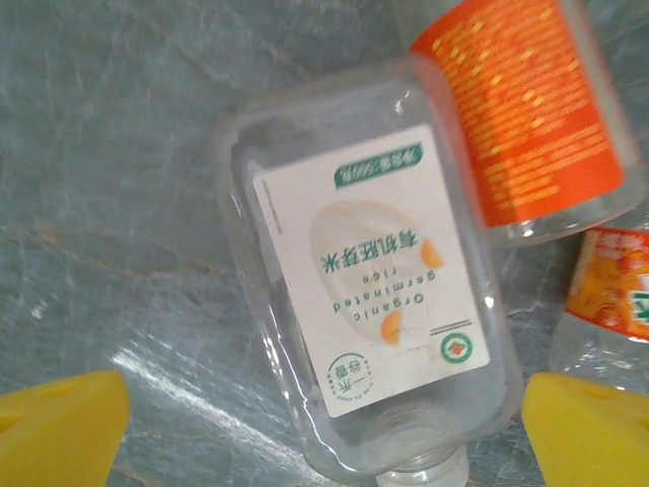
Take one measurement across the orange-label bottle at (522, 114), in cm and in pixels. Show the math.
True span ≈ 5.1 cm
Endpoints: (464, 137), (612, 81)
Apparent span = √((612 - 464)² + (137 - 81)²) = 158 px
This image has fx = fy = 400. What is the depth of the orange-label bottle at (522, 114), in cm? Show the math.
Distance from the camera = focal length × true span / apparent span = 400 × 5.1 / 158 = 12.9 cm
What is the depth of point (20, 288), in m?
0.169
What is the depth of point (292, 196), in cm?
12.7
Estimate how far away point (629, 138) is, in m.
0.133
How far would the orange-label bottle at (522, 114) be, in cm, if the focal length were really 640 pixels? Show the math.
Distance from the camera = focal length × true span / apparent span = 640 × 5.1 / 158 = 20.7 cm
